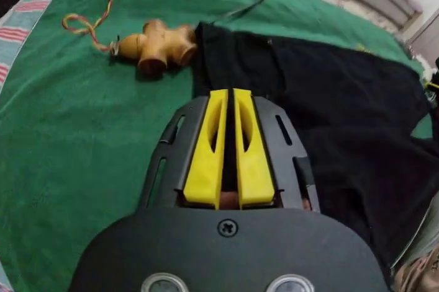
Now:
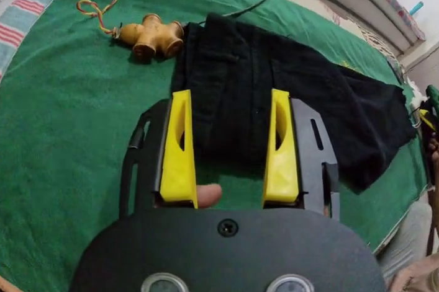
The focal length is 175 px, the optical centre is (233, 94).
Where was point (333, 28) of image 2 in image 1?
[339, 12]
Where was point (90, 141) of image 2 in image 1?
[106, 187]
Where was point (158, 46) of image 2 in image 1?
[169, 56]
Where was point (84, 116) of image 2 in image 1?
[93, 157]
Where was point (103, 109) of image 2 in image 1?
[114, 145]
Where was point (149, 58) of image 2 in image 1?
[160, 73]
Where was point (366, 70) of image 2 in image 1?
[379, 51]
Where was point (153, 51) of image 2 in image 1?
[163, 63]
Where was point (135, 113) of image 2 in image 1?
[155, 143]
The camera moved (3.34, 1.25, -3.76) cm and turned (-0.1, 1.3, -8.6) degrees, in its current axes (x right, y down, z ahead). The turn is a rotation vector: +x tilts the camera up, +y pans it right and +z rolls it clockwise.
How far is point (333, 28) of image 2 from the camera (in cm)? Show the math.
Match in image 1: (339, 12)
Lens distortion: too large to triangulate
Depth ~ 51.1 cm
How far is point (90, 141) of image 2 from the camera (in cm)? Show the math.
Match in image 1: (106, 187)
Lens distortion: too large to triangulate
Depth ~ 15.4 cm
